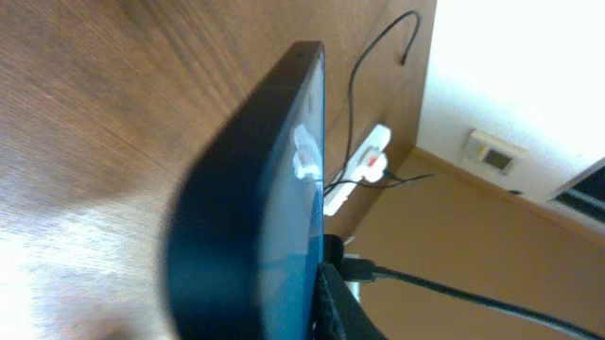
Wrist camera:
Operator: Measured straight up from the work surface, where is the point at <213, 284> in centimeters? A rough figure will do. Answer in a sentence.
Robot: The point at <213, 284> is 19 cm above the work surface.
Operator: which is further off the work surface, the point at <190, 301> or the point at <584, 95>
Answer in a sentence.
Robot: Of the point at <190, 301> and the point at <584, 95>, the point at <584, 95> is higher.
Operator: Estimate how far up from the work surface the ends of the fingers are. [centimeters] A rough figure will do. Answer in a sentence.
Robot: The tool tip's height over the work surface is 18 cm.
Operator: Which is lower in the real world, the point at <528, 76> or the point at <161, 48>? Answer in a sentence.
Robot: The one that's lower is the point at <161, 48>.
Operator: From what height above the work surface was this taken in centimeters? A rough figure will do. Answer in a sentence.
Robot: The camera is 21 cm above the work surface.
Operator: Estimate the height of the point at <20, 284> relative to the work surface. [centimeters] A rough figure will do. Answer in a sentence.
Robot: Measured up from the work surface, the point at <20, 284> is at 0 cm.
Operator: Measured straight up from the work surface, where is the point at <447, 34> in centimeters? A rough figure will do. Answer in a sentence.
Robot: Relative to the work surface, the height of the point at <447, 34> is 3 cm.
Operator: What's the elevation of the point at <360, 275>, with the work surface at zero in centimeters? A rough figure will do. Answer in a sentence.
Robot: Measured up from the work surface, the point at <360, 275> is at 18 cm.
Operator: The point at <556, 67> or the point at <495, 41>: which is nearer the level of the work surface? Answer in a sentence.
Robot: Of the point at <556, 67> and the point at <495, 41>, the point at <495, 41> is lower.
